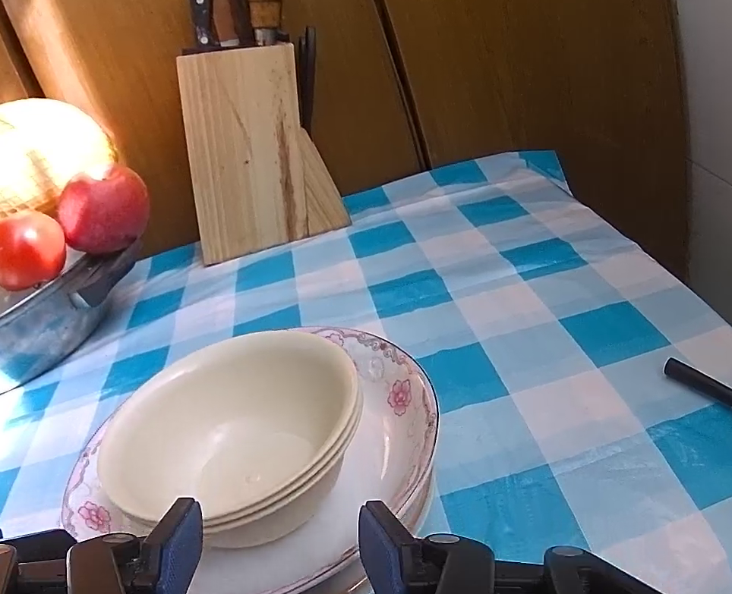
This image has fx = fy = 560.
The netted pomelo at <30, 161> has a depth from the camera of 17.2 inches.
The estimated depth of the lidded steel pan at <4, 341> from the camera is 16.1 inches.
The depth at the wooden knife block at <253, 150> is 21.0 inches.
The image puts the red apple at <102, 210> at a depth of 17.2 inches.
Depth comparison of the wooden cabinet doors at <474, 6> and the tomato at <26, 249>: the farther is the wooden cabinet doors.
